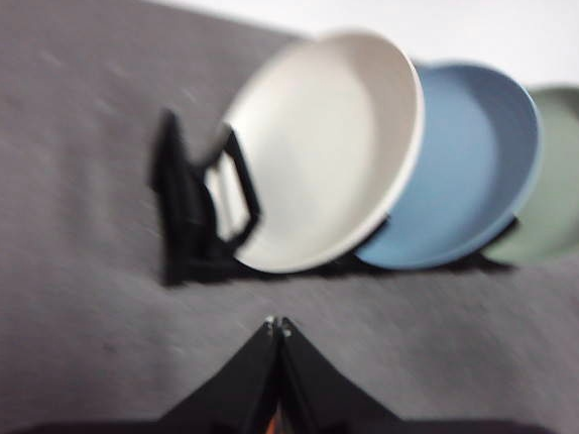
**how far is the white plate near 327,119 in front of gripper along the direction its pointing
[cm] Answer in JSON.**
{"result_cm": 28.3}

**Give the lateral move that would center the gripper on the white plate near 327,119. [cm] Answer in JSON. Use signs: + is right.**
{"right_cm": 4.1}

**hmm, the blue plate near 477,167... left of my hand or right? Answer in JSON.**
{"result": "right"}

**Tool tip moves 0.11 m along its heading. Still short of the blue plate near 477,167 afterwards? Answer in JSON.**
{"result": true}

